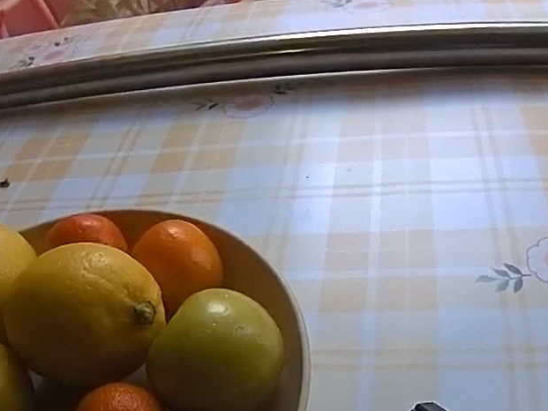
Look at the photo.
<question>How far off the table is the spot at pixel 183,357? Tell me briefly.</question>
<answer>It's 3.9 cm up.</answer>
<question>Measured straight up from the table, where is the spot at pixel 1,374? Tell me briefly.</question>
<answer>It's 3.9 cm up.</answer>
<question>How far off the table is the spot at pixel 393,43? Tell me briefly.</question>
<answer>It's 2.2 cm up.</answer>
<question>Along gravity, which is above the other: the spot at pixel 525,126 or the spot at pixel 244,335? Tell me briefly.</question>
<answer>It's the spot at pixel 244,335.</answer>
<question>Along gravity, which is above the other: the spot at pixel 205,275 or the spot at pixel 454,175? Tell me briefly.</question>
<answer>The spot at pixel 205,275 is higher.</answer>
